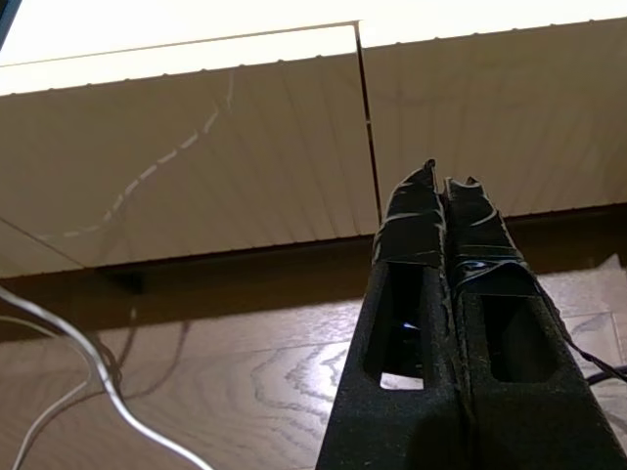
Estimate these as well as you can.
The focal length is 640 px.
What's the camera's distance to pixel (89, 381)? Roughly 103.6 cm.
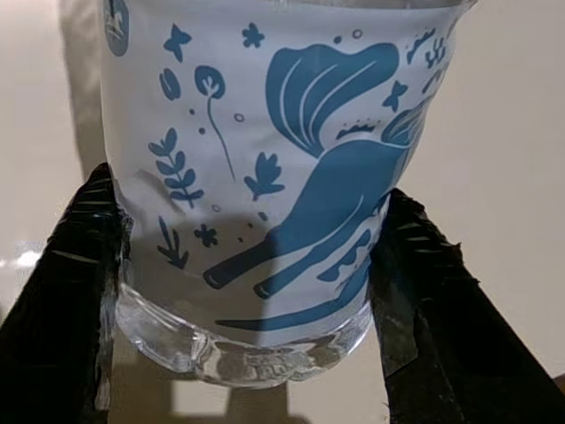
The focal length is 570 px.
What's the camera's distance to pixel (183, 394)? Roughly 17.1 cm.
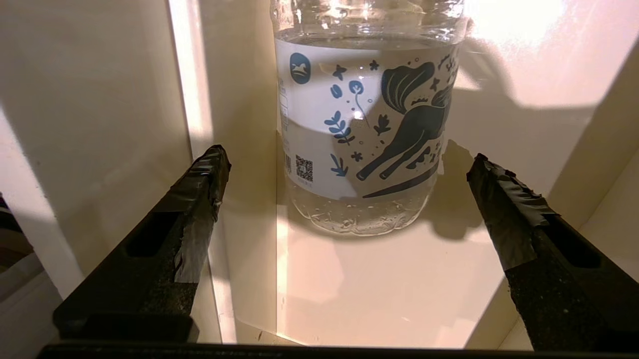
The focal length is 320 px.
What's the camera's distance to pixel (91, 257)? Roughly 10.1 cm.
